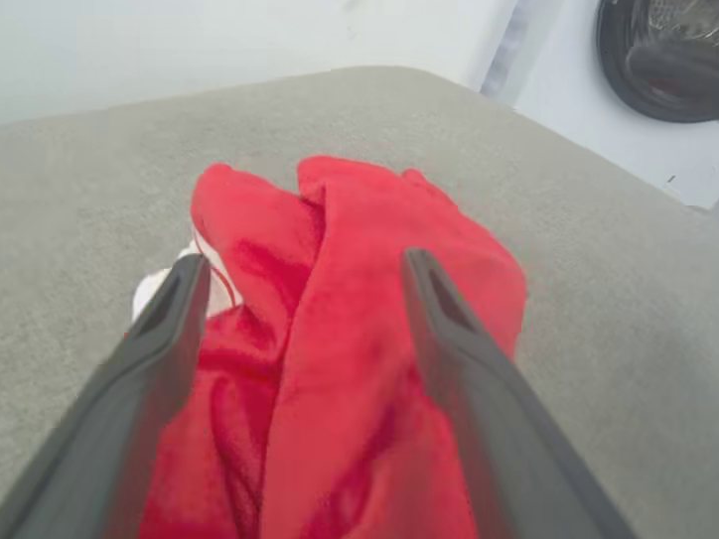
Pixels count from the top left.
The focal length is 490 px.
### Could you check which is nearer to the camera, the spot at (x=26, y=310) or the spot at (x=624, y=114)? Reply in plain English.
Checking the spot at (x=26, y=310) against the spot at (x=624, y=114), the one with less depth is the spot at (x=26, y=310).

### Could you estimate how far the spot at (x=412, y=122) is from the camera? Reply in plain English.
Relative to the camera, the spot at (x=412, y=122) sits at a depth of 43.4 centimeters.

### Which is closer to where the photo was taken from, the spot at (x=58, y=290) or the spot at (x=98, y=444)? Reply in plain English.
In this photo, of the spot at (x=58, y=290) and the spot at (x=98, y=444), the one closer to the camera is the spot at (x=98, y=444).

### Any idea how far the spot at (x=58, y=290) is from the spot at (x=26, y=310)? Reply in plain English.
The actual distance between the spot at (x=58, y=290) and the spot at (x=26, y=310) is close to 1.5 centimeters.

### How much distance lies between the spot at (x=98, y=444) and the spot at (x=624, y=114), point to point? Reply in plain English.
The actual distance between the spot at (x=98, y=444) and the spot at (x=624, y=114) is close to 120.2 centimeters.

